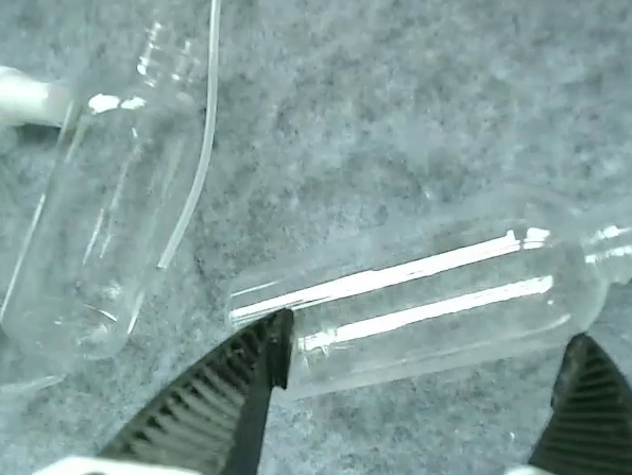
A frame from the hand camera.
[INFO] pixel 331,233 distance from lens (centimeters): 15.9
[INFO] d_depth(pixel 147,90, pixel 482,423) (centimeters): 3.8
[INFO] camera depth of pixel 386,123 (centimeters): 15.1
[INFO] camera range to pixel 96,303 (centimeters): 19.5
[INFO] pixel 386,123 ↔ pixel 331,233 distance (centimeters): 3.9
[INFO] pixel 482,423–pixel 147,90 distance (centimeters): 16.4
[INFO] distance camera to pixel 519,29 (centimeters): 13.6
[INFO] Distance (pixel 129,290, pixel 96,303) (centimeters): 1.7
